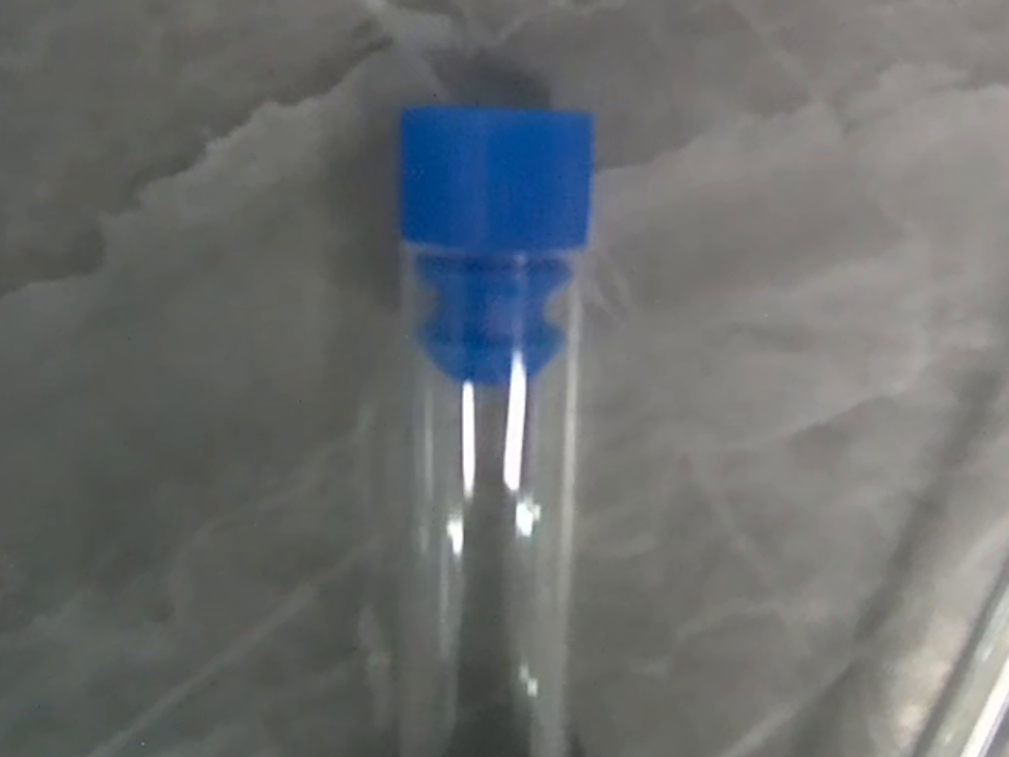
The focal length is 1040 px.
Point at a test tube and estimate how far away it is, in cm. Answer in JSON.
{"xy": [493, 213], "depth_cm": 7.7}
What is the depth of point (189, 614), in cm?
9.6
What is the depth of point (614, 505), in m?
0.089
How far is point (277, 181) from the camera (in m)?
0.090
